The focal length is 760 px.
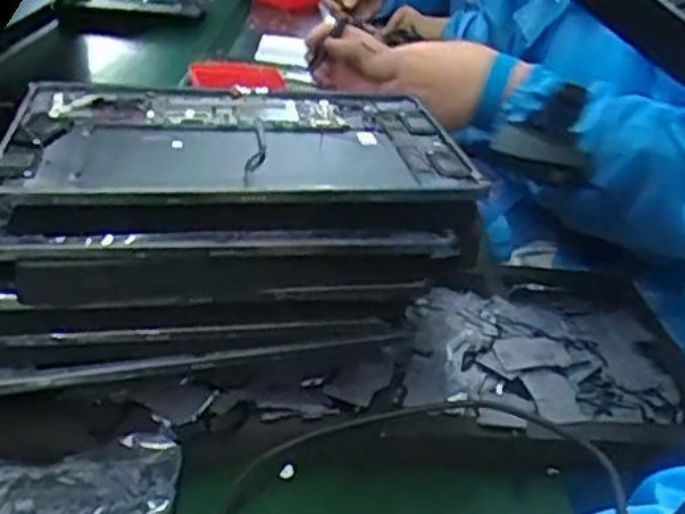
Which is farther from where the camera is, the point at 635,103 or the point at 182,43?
the point at 182,43

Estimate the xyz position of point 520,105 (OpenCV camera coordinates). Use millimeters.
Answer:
(134, -114, 564)

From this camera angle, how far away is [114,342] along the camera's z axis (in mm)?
413

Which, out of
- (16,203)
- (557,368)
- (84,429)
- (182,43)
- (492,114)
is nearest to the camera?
(16,203)

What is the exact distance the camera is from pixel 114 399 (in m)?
0.48

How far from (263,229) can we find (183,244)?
0.130ft

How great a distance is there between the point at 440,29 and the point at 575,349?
79.3cm

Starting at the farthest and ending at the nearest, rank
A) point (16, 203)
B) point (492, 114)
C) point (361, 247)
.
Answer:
1. point (492, 114)
2. point (361, 247)
3. point (16, 203)

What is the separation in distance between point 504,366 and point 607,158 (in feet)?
0.55

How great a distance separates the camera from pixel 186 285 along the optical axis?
1.289ft

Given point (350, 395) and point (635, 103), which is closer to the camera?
point (350, 395)

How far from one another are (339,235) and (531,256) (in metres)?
0.51

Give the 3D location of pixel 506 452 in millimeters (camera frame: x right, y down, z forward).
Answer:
(103, 122, 467)

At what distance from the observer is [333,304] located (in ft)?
1.35

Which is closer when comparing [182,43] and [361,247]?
[361,247]

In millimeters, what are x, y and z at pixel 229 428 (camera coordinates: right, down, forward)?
(-68, 103, 459)

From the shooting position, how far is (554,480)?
0.48 metres

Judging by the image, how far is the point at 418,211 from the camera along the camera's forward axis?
39.4 cm

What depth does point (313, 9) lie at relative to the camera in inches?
64.21

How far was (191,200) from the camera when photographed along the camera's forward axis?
37.3 centimetres

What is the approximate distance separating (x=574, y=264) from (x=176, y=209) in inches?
22.51

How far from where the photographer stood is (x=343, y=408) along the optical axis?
1.560ft

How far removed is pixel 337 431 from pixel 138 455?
11.7 cm
